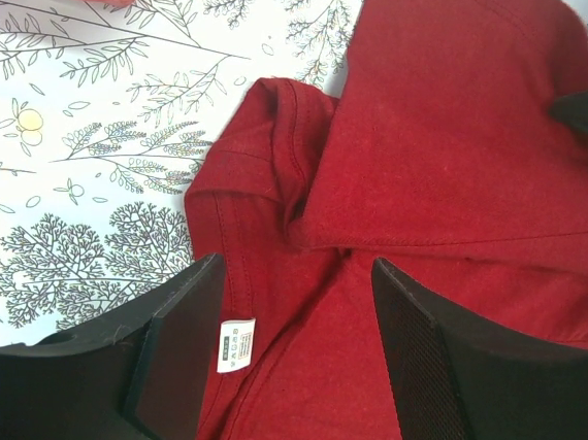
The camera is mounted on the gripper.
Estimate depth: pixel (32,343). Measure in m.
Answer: 0.199 m.
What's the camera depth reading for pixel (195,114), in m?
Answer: 0.196 m.
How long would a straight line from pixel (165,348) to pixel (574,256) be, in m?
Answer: 0.237 m.
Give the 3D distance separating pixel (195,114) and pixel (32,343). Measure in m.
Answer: 0.139 m.
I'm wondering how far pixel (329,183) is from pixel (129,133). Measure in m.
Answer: 0.098 m.
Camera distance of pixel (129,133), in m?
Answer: 0.192 m.
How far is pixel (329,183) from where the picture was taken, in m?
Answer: 0.186 m.
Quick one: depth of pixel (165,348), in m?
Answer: 0.089 m.
